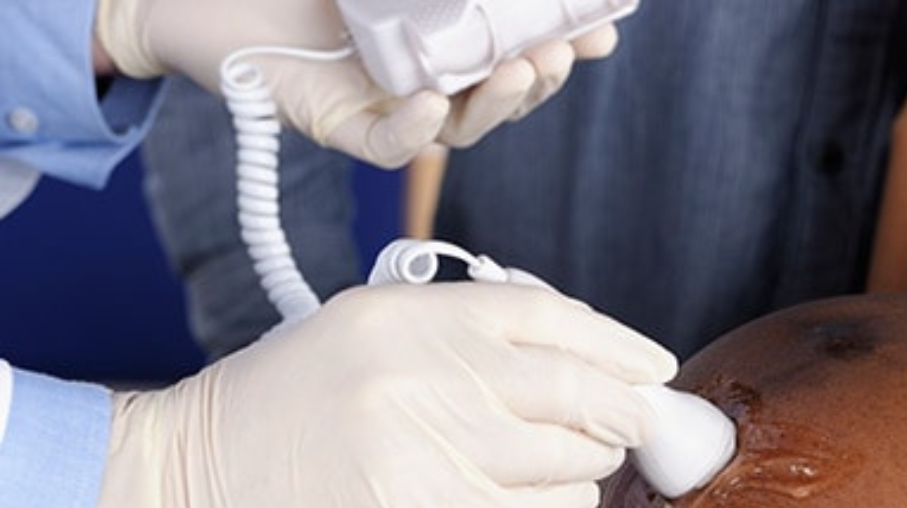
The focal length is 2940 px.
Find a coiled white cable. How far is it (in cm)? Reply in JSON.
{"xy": [264, 176], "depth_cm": 97.3}
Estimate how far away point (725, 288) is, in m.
1.247
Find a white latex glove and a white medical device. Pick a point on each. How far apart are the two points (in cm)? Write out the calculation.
White latex glove: at (373, 440), depth ≈ 86.5 cm
White medical device: at (675, 409), depth ≈ 88.8 cm
Gap in the image plane ≈ 8.9 cm
Depth gap = 88.8 - 86.5 = 2.3 cm
Straight-line distance = √(gap in the image plane² + depth gap²) = √(8.9² + 2.3²) = 9.2 cm
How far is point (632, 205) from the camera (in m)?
1.260
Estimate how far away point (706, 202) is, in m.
1.233
